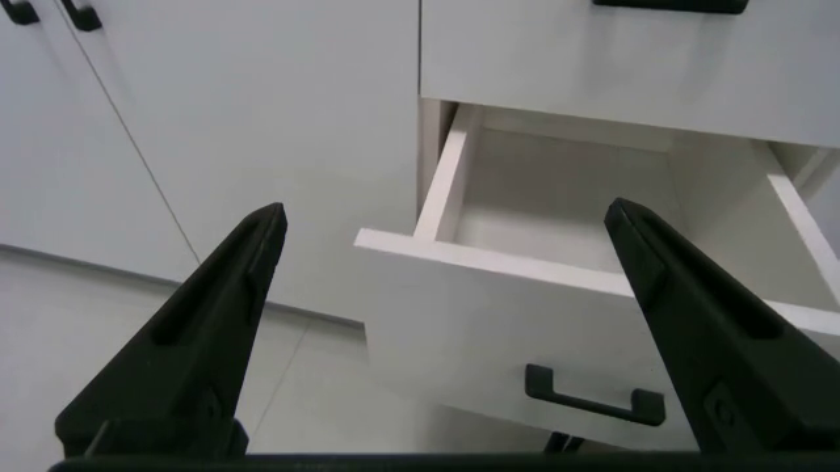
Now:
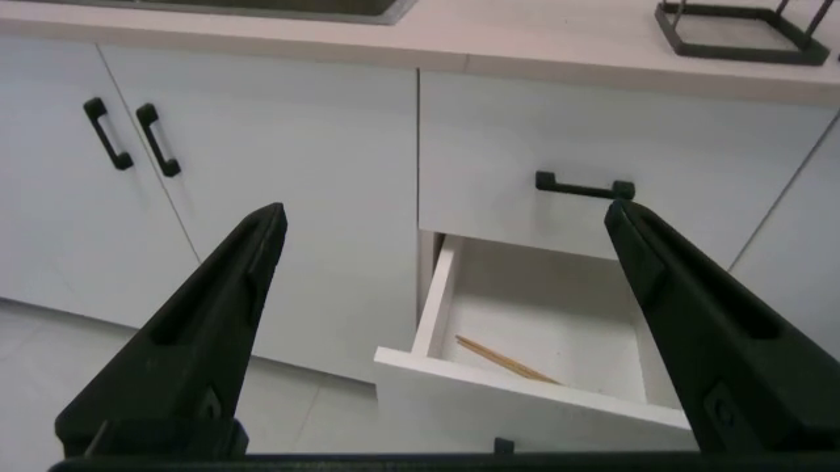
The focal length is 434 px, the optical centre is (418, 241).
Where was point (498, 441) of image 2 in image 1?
[530, 370]
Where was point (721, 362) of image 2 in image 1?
on the gripper
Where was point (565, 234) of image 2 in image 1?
[623, 90]
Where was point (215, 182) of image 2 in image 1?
[149, 38]
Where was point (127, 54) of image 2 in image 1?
out of view
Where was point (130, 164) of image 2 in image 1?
[35, 19]
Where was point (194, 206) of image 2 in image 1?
[128, 80]
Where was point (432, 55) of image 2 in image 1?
out of view
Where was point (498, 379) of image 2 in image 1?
[538, 267]
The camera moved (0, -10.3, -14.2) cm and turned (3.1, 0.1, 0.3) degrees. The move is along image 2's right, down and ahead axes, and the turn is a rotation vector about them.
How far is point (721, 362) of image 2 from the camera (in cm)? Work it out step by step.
Match in image 1: it moves with the camera, so can't triangulate
Depth by eye: about 8.3 cm
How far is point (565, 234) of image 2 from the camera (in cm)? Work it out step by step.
Match in image 1: (623, 90)
Lens distortion: small
Corrected for the turn = (623, 90) rotated by (-3.1, -0.1, -0.3) degrees = (618, 115)
Shift in y = 115 - 234 = -119 px
Pixels from centre = 115 - 241 = -126 px
Depth = (focal length * move down - pixels from centre * move ahead) / shift = (434 * (-10.3) - (-126) * (-14.2)) / (-119) = (-4470.2 - 1789.2) / (-119) = -6259.4 / (-119) = 52.6 cm
